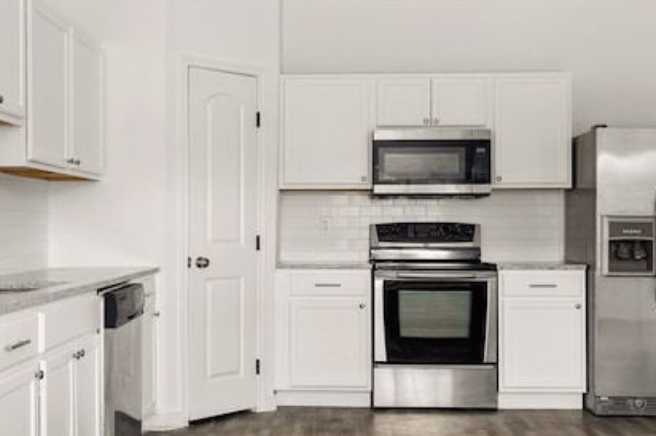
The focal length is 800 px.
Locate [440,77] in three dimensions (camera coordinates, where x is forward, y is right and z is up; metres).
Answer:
(5.20, 0.73, 0.91)

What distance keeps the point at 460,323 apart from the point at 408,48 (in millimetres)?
1990

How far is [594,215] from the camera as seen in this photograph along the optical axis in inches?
192

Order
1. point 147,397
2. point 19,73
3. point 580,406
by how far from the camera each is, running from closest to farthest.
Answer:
point 19,73
point 147,397
point 580,406

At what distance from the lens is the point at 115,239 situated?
449cm

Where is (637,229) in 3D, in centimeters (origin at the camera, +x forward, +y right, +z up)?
(483, 185, -7)

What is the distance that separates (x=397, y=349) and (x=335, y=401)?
53 centimetres

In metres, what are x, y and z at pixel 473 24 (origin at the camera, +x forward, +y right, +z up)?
(5.64, 1.02, 1.36)

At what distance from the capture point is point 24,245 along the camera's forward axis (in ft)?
13.6

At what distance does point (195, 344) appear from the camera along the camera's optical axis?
4551 millimetres

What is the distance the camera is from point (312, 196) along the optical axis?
18.2ft

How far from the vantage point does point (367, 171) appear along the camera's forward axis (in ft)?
17.1

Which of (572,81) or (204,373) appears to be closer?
(204,373)

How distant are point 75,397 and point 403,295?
2.39m

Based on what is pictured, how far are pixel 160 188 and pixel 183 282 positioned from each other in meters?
0.55

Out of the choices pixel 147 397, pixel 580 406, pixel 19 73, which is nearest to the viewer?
pixel 19 73

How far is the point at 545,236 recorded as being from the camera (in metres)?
5.55

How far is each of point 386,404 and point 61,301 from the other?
2.58m

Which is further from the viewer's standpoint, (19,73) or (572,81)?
(572,81)

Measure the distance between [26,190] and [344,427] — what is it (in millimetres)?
2181

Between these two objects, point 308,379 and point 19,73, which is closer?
point 19,73

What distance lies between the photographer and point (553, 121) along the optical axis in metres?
5.19

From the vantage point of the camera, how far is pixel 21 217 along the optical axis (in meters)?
4.12
